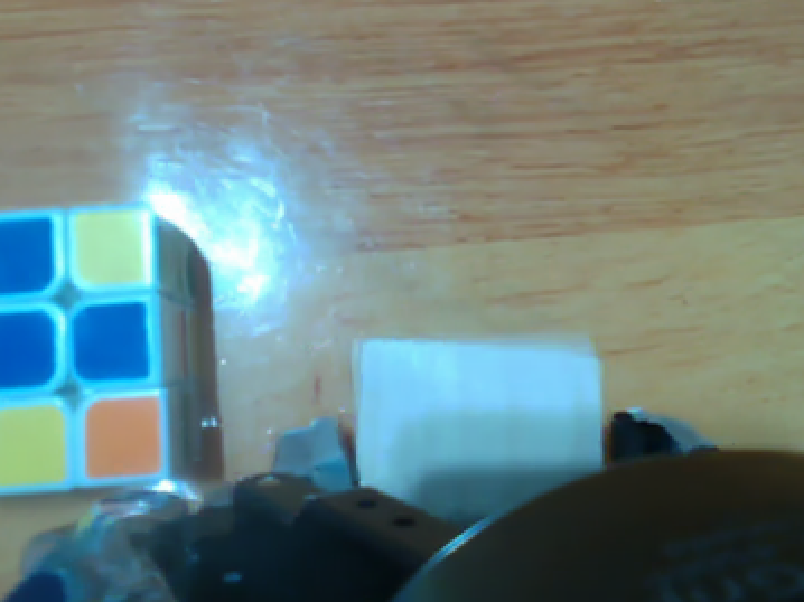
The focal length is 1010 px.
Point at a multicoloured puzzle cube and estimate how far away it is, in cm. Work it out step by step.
Pixel: (39, 330)
Endpoints: (32, 212), (45, 491)
Size in pixels = √((45 - 32)² + (491 - 212)²) = 279 px
True size ≈ 5.5 cm
Depth = focal length · true size / size in pixels = 1010 · 5.5 / 279 = 19.9 cm
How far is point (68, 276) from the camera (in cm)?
20.2
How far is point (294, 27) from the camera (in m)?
0.267
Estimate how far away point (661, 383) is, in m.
0.252
